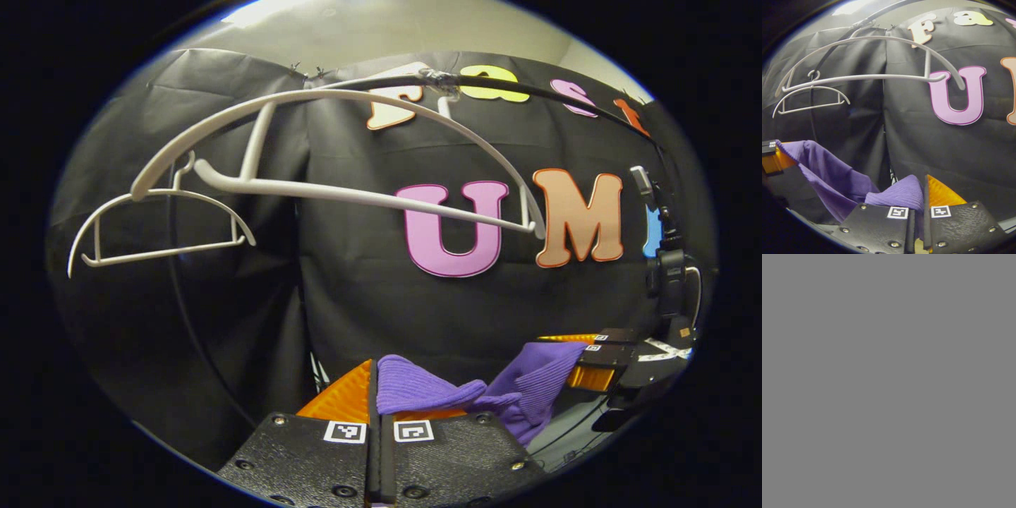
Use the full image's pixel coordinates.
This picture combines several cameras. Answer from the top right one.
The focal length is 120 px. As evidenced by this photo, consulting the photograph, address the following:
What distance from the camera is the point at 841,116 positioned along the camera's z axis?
0.62m

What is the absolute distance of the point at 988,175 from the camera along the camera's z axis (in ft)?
1.05

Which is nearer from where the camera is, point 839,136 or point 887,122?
point 839,136

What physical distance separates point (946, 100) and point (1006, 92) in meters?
0.29

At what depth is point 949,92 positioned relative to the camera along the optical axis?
0.45m

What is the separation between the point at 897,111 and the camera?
720mm

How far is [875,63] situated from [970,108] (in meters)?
0.69

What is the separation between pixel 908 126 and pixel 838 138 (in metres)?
0.43

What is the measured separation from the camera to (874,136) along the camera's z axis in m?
0.79

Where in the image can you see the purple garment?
(834, 175)

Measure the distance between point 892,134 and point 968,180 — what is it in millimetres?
590

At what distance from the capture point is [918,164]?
650 millimetres

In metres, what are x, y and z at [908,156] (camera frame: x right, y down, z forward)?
(0.120, 0.222, 0.707)

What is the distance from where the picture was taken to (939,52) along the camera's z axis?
42.0 cm

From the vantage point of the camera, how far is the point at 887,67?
0.71 meters

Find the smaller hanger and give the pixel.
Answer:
(812,102)

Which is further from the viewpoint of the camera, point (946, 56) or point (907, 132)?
point (907, 132)

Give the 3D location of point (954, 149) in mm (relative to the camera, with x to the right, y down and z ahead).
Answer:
(305, 122, 455)

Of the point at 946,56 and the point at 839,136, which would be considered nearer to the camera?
the point at 946,56
